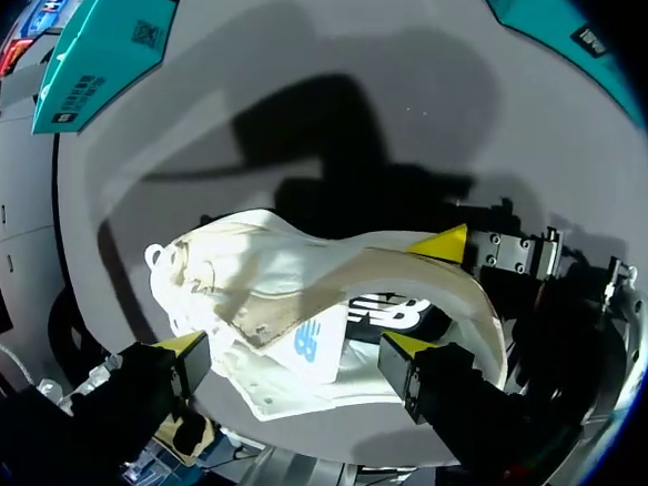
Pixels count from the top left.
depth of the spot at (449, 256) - 11.9 cm.
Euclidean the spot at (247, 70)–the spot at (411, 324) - 25.5 cm.
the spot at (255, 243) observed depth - 14.2 cm.
